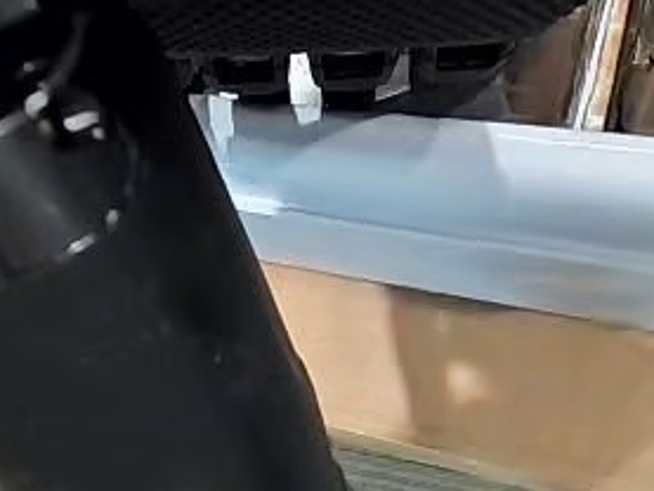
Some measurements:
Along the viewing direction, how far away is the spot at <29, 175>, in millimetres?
Approx. 51 millimetres
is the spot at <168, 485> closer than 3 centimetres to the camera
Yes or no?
No
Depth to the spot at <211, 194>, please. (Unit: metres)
Approx. 0.064 metres
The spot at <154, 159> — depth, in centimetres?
Approx. 5.8 centimetres
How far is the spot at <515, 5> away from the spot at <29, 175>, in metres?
Approx. 0.043 metres
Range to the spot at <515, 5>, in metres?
Approx. 0.065 metres
